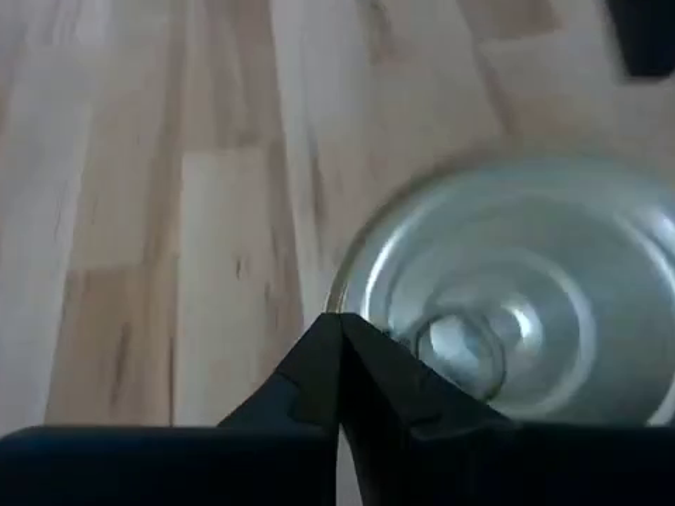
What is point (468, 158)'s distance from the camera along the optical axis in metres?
0.177

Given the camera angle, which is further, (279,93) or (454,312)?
(279,93)

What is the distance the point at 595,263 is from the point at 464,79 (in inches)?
3.62

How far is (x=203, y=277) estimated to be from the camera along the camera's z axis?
0.515 ft

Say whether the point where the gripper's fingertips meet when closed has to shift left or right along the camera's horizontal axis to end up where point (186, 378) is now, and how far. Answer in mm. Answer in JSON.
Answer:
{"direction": "left", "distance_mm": 49}

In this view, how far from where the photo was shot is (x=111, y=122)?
190 millimetres

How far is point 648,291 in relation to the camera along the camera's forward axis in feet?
0.489

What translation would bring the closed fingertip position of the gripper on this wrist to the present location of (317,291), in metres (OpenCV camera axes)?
(-0.008, -0.007, 0.044)

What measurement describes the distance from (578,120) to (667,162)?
3.4 cm

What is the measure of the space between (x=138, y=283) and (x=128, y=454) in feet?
0.441

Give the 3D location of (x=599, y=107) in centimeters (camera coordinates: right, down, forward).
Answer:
(10.2, -5.7, 18.6)

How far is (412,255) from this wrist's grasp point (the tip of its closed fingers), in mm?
56

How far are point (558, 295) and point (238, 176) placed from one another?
0.394 ft

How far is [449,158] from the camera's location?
0.177m

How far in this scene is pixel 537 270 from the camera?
0.505ft

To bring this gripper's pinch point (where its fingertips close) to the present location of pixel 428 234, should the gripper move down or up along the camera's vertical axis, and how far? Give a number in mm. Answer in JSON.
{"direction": "up", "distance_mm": 27}

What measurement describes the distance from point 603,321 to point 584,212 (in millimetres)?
36

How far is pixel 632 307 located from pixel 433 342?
0.203 feet

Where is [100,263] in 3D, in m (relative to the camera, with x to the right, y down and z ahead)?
(-0.087, 0.004, 0.160)

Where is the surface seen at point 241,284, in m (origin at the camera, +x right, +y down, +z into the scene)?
(-0.033, 0.011, 0.155)

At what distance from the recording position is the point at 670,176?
0.559ft

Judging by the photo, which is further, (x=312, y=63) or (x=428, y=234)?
(x=312, y=63)

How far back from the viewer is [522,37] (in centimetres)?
20.6

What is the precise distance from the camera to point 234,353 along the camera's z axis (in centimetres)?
14.5

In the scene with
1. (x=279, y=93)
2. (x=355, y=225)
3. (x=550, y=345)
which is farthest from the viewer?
(x=279, y=93)

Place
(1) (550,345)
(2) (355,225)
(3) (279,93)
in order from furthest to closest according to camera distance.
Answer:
(3) (279,93) → (2) (355,225) → (1) (550,345)

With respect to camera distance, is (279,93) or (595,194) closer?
(595,194)
